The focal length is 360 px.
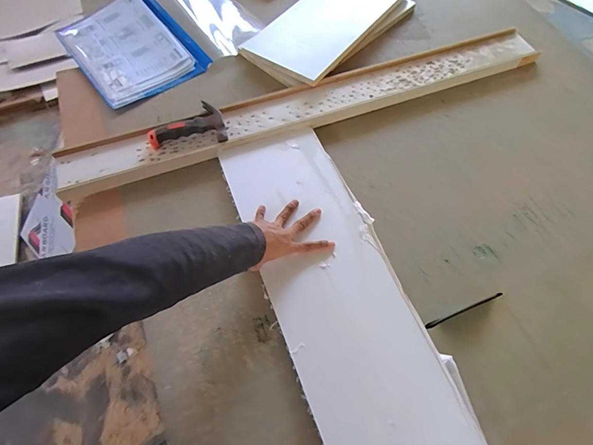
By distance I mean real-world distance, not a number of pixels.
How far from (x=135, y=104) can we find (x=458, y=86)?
0.77m

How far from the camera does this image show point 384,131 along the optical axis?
81.7 cm

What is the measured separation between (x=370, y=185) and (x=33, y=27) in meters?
2.19

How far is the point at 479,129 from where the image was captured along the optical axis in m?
0.81

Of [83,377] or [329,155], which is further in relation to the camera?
[83,377]

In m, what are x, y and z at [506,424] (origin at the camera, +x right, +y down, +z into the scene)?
(0.319, 0.306, 0.531)

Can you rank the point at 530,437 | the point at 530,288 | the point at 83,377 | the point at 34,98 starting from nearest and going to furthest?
1. the point at 530,437
2. the point at 530,288
3. the point at 83,377
4. the point at 34,98

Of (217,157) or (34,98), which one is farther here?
(34,98)

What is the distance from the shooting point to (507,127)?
81.7 cm

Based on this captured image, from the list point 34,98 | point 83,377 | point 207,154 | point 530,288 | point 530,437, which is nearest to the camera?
point 530,437

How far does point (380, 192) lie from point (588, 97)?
0.63 m

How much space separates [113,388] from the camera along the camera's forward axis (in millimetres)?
1310

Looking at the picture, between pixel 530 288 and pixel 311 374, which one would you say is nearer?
pixel 311 374

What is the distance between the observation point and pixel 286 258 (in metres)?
0.65

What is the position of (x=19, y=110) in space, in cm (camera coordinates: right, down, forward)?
(-137.2, -55.7, 187.7)

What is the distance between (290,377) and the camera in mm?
577

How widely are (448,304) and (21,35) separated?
2.44 metres

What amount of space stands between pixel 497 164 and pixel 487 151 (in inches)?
1.48

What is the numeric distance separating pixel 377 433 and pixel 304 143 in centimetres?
55.4

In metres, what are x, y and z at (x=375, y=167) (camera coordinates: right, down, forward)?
(0.173, -0.120, 0.774)

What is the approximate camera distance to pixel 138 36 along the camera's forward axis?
945mm

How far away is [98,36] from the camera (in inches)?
37.07

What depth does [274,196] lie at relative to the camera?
0.72m
